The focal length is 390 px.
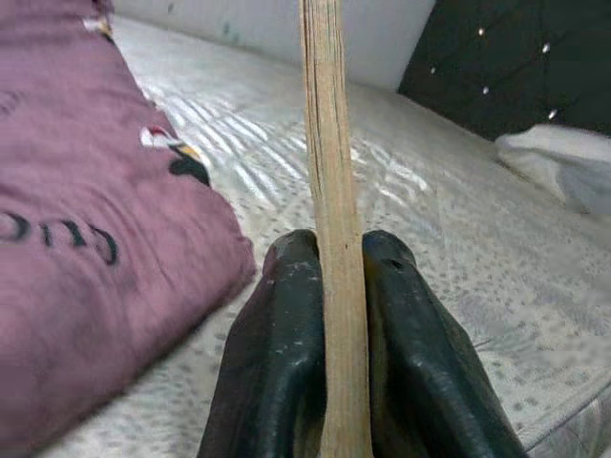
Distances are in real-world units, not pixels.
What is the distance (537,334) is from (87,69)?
608 mm

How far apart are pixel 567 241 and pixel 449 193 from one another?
0.215 m

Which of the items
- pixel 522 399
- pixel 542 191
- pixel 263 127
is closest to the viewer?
pixel 522 399

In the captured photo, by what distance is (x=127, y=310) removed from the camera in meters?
0.185

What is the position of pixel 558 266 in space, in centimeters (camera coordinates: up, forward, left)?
(-5.4, 53.2, -34.8)

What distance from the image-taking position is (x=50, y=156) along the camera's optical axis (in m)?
0.289

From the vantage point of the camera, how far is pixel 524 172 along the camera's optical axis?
1.037 meters

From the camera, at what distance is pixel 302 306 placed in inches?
2.53

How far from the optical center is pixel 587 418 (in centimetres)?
29.2

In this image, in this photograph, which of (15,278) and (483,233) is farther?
(483,233)

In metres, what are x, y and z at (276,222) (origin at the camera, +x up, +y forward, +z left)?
(0.005, 0.379, 0.031)

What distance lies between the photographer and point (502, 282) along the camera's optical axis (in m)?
0.427

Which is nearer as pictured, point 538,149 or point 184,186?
point 184,186

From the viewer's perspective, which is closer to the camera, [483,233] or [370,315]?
[370,315]

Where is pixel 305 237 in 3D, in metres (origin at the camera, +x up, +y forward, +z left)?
(-0.002, 0.085, 0.001)

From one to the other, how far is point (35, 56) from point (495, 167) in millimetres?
1003

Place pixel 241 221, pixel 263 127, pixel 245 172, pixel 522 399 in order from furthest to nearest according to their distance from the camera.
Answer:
pixel 263 127, pixel 245 172, pixel 241 221, pixel 522 399

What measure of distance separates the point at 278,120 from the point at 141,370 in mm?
565

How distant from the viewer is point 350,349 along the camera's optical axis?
2.60 inches

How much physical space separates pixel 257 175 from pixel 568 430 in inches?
14.65

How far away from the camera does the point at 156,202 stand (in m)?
0.280

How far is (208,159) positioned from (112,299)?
11.68 inches

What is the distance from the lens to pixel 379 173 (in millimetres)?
624
